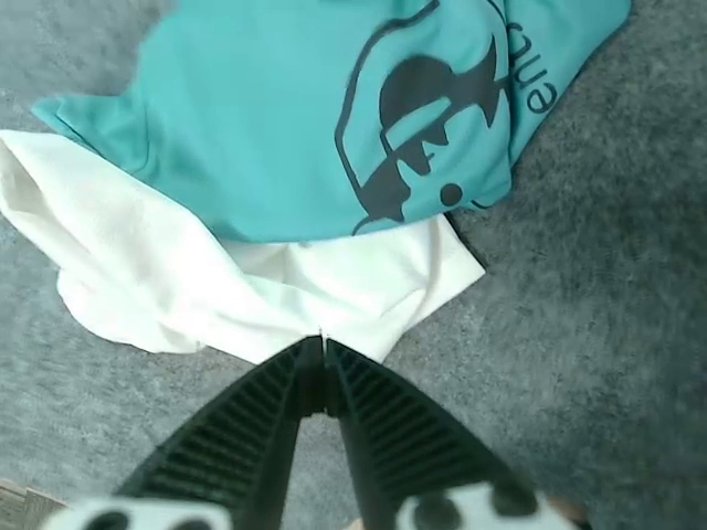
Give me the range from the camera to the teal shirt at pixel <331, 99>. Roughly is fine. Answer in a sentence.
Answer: The teal shirt at pixel <331, 99> sits about 21 centimetres away.
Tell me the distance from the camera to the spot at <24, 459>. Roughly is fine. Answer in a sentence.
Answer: The spot at <24, 459> sits about 28 centimetres away.
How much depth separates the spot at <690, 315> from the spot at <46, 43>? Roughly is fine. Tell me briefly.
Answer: Around 4 centimetres, I think.
